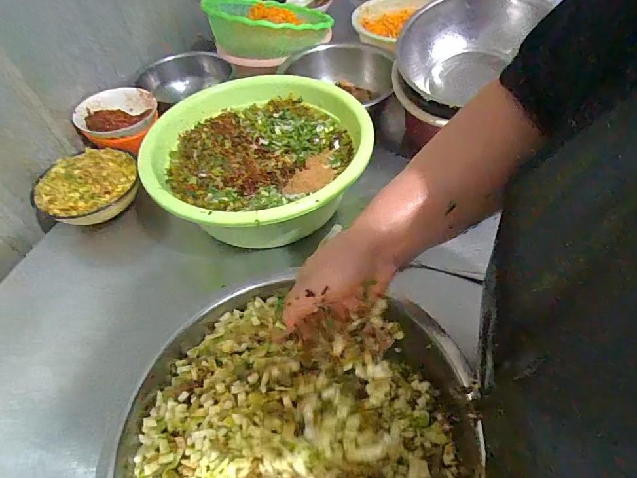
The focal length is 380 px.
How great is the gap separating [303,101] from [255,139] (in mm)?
115

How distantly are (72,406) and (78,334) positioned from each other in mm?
108

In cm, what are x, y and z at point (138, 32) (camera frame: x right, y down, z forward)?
(-43.8, -50.2, 92.5)

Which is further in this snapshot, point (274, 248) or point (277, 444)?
point (274, 248)

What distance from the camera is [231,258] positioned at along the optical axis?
611 millimetres

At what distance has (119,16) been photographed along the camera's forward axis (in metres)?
0.87

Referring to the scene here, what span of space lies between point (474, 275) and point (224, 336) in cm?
36.2

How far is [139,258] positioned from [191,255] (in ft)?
0.31

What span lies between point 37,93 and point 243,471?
2.297 feet

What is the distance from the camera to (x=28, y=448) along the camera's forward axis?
0.45 m

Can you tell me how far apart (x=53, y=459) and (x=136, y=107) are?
2.125ft

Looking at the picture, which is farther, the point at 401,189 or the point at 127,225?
the point at 127,225

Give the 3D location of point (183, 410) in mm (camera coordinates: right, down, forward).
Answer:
(-132, 168, 373)

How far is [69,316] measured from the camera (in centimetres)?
57.8

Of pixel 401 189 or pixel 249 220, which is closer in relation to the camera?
pixel 401 189

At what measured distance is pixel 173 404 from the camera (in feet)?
1.25

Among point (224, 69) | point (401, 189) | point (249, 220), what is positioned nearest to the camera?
point (401, 189)

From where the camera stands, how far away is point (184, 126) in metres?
0.68

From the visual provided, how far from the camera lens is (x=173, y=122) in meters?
0.66

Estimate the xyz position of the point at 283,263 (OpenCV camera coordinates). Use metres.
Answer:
(-0.056, 0.039, 0.604)

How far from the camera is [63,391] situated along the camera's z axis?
1.636 ft

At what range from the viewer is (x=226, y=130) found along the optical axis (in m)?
0.70

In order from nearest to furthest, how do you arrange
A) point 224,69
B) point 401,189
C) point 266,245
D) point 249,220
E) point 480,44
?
point 401,189 < point 249,220 < point 266,245 < point 480,44 < point 224,69
